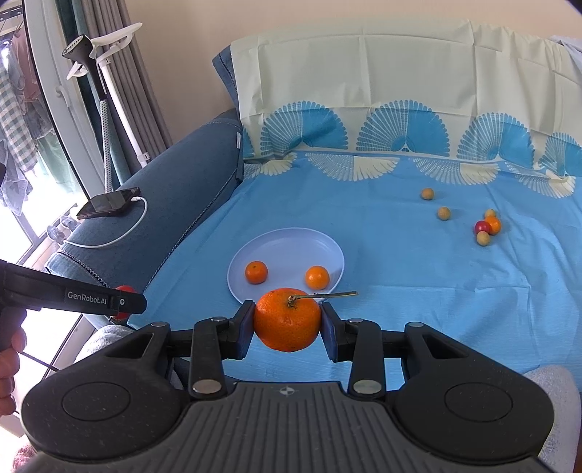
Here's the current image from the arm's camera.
which of the spot at pixel [162, 84] and the spot at pixel [466, 321] does the camera see from farther away -> The spot at pixel [162, 84].
Which is the more faraway one, the spot at pixel [191, 114] or the spot at pixel [509, 221]? -> The spot at pixel [191, 114].
Could you check which is nearer to the camera, the spot at pixel [143, 189] or the spot at pixel [377, 437]? -> The spot at pixel [377, 437].
Give the depth of the spot at pixel [170, 306] relative to the camera. I need it in cm. -> Around 43.2cm.
Can you estimate how far the spot at pixel [162, 84] is from the spot at pixel [509, 221] (cm)? -> Around 128.9cm.
